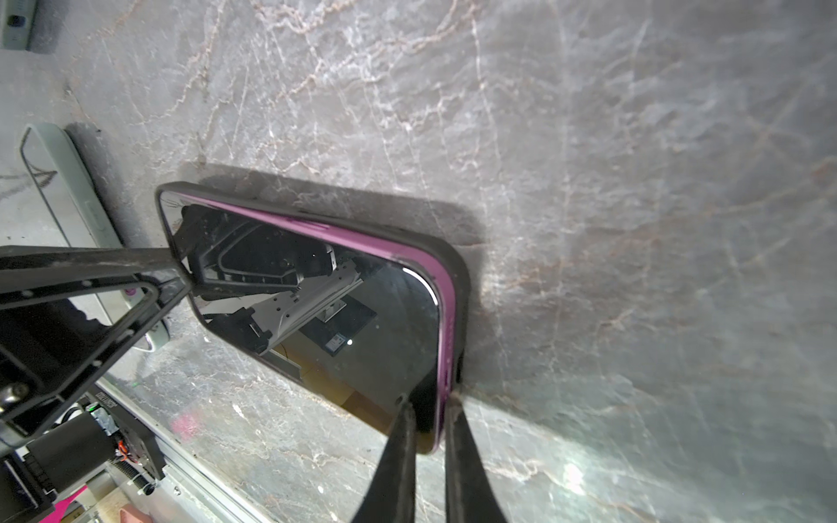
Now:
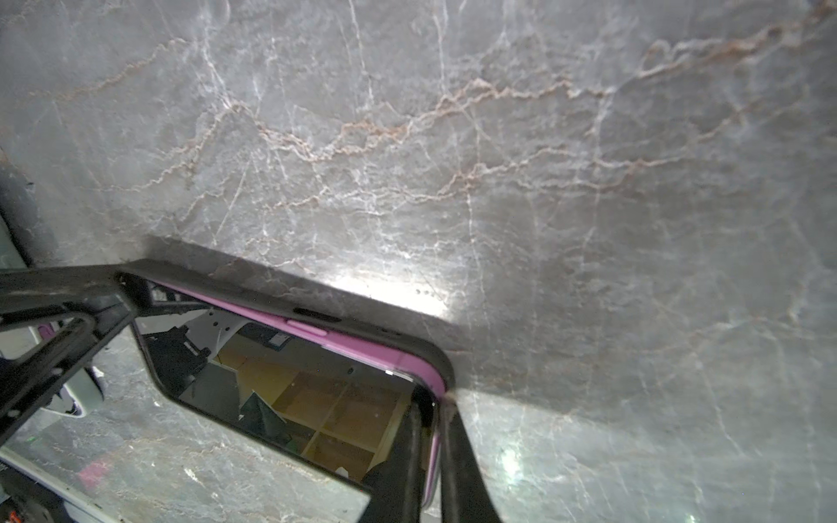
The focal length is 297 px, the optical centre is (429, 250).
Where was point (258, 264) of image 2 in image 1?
[269, 173]
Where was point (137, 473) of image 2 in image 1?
[200, 409]
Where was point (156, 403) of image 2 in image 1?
[205, 338]
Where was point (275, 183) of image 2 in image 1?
[275, 70]
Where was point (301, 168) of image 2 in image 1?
[296, 44]
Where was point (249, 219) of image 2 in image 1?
[256, 121]
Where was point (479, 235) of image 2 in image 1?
[490, 76]
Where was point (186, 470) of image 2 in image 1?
[234, 405]
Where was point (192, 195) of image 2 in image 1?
[209, 107]
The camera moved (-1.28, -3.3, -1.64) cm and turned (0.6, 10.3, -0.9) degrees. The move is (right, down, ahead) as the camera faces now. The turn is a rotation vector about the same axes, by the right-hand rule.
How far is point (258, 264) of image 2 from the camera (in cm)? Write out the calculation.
Same point in image 1: (269, 173)
Lens distortion: small
Without the rotation = (269, 173) rotated by (-0.6, -10.3, 0.9) degrees = (194, 164)
Disparity in y = 164 - 264 = -100 px
Pixels from centre = 164 - 250 = -86 px
Depth = (focal length × move down - pixels from centre × move ahead) / disparity = (297 × (-3.3) - (-86) × (-1.64)) / (-100) = (-980.1 - 141.04) / (-100) = -1121.14 / (-100) = 11.2 cm
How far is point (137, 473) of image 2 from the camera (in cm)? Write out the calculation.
Same point in image 1: (200, 409)
Lens distortion: small, but non-square pixels can throw off triangulation
Depth by eye ≈ 21.6 cm
